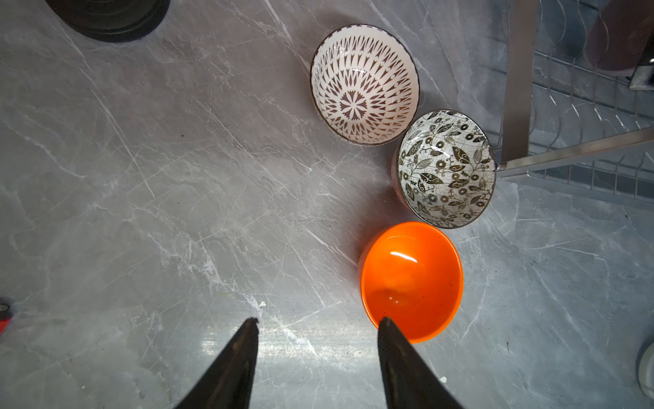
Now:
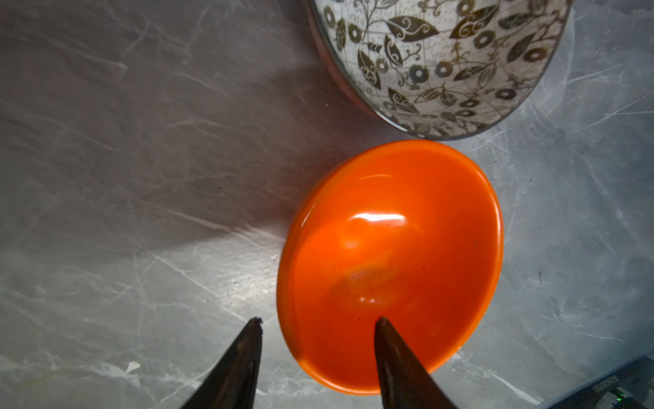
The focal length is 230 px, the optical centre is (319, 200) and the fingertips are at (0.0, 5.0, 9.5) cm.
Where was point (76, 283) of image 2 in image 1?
[259, 250]
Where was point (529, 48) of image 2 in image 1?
[478, 201]
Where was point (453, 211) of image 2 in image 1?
[439, 263]
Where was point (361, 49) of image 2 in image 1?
[407, 182]
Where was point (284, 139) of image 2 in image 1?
[363, 211]
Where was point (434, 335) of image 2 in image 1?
[425, 326]
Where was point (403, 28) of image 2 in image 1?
[427, 178]
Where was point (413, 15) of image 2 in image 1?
[432, 173]
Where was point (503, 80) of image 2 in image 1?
[467, 210]
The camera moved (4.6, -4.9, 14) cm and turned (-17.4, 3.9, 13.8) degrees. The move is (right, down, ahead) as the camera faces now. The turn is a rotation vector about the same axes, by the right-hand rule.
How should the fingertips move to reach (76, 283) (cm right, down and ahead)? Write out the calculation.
Match in image 1: (259, 250)
Lens distortion: small
With the camera's turn undone = (259, 250) rotated by (17.4, -3.9, -13.8) degrees = (249, 195)
Shift in x = 249 - 76 = 173 px
Pixels from centre = 249 - 319 = -70 px
Depth = (focal length × move right - pixels from centre × move ahead) / shift = (230 × 4.6 - (-70) × 14) / 173 = (1058 - (-980)) / 173 = 2038 / 173 = 11.8 cm
Right of the camera ≈ -12.5 cm
Down from the camera ≈ 4.0 cm
From the fingertips = (right, down, depth) - fingertips = (-12.5, 4.0, 11.8) - (0.0, 5.0, 9.5) = (-12.5, -1.0, 2.3) cm
Between the fingers? no
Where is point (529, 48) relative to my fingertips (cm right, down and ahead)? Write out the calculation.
Match in image 1: (478, 201)
Lens distortion: small
With the camera's turn undone = (478, 201) rotated by (17.4, -3.9, -13.8) degrees = (453, 93)
Shift in x = 453 - 529 = -76 px
Pixels from centre = 453 - 319 = 134 px
Depth = (focal length × move right - pixels from centre × move ahead) / shift = (230 × 4.6 - 134 × 14) / (-76) = (1058 - 1876) / (-76) = -818 / (-76) = 10.8 cm
Right of the camera ≈ 9.9 cm
Down from the camera ≈ -6.7 cm
From the fingertips = (right, down, depth) - fingertips = (9.9, -6.7, 10.8) - (0.0, 5.0, 9.5) = (9.9, -11.7, 1.3) cm
Between the fingers? no
